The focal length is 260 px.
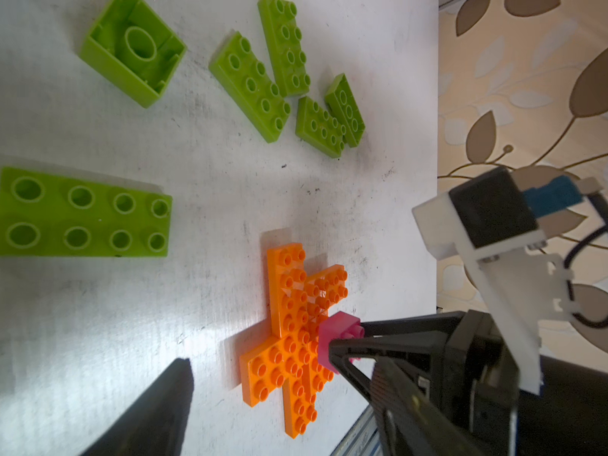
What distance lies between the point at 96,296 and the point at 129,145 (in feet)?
0.23

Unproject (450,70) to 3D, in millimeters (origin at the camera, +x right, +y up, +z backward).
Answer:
(356, 361, -657)

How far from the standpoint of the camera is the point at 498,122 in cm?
61.3

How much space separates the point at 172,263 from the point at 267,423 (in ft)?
0.50

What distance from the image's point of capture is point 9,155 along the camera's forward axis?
8.9 centimetres

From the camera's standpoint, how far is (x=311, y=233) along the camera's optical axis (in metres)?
0.24

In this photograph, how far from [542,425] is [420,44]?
1.816 ft

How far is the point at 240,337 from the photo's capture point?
181 mm

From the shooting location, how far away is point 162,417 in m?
0.07

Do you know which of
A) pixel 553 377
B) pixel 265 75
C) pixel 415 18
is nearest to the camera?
pixel 553 377

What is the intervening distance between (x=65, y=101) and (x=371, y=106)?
31.9cm

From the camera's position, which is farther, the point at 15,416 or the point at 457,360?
the point at 457,360

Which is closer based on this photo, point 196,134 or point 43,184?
point 43,184

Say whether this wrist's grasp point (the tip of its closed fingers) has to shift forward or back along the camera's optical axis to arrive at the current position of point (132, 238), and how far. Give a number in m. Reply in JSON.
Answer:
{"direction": "forward", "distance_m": 0.021}

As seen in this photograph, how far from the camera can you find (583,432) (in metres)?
0.12

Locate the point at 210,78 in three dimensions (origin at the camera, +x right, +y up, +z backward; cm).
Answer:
(-6.0, 8.9, -15.7)

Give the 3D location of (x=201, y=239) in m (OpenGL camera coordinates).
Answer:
(-0.065, -0.007, -0.155)

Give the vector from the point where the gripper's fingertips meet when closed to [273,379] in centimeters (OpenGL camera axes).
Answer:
(-1.5, -5.4, -9.0)

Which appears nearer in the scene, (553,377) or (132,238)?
(132,238)

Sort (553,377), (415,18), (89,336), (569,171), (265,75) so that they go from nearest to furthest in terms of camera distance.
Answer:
(89,336) < (553,377) < (265,75) < (415,18) < (569,171)

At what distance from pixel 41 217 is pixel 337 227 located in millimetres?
234

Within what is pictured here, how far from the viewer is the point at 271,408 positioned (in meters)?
0.21

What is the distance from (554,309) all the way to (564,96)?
634 millimetres

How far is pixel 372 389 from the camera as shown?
9.7cm

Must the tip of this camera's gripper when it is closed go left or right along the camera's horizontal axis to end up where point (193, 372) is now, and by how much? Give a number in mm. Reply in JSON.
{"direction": "left", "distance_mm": 61}

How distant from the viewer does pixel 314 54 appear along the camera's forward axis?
0.24 metres

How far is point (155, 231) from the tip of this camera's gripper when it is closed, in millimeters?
88
